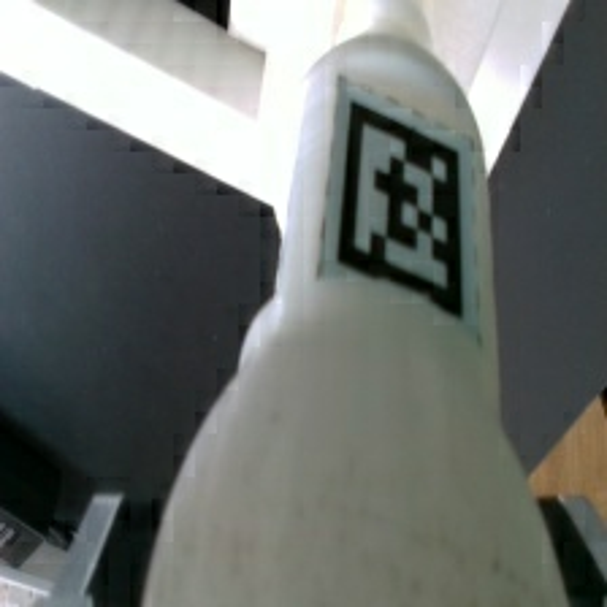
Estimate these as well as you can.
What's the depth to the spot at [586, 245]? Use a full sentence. The spot at [586, 245] has a depth from the camera of 22.2 cm.
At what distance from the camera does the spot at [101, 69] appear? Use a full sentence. Along the camera's viewing axis, the spot at [101, 69] is 15.6 cm out.
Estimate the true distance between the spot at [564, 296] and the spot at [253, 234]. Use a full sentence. A straight line from the spot at [564, 296] to the spot at [253, 234] would be 17.3 cm long.
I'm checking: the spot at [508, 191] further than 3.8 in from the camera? Yes.
